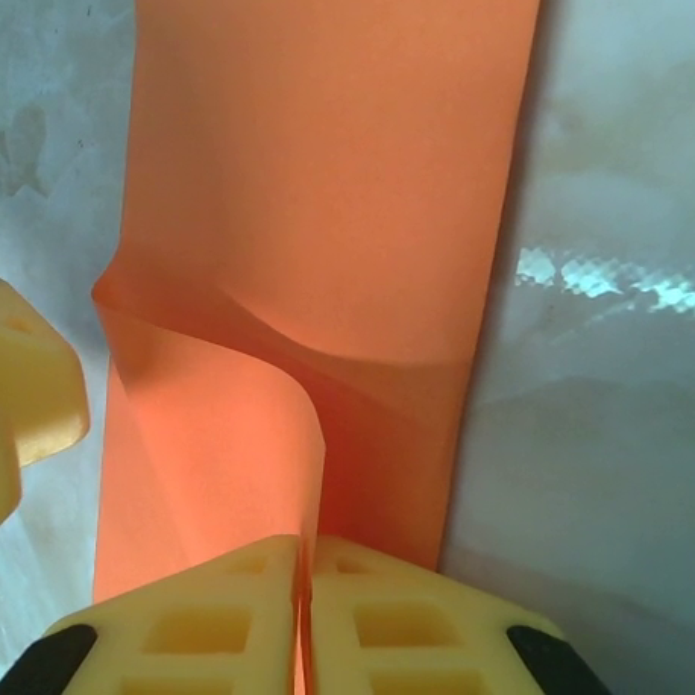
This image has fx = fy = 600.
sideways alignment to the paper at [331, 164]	Right: 0.4 cm
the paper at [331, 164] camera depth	9.5 cm
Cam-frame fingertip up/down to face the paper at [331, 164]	Up
